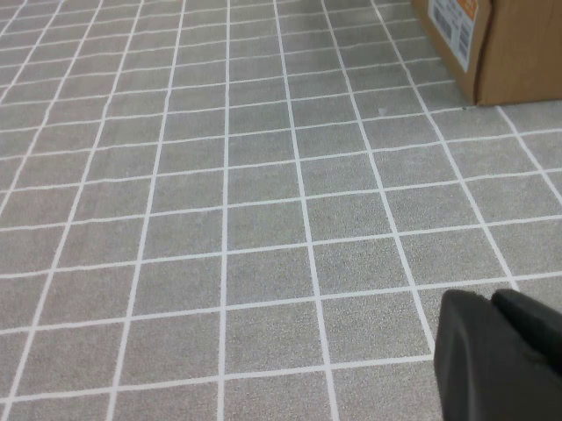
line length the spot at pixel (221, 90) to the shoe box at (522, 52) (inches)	9
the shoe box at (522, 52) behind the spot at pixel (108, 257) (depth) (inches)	2
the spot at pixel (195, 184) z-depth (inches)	14
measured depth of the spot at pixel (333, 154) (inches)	14
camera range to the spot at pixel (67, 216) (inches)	13
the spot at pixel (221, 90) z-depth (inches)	17
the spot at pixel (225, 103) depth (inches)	17
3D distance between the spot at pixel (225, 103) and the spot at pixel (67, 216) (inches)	6
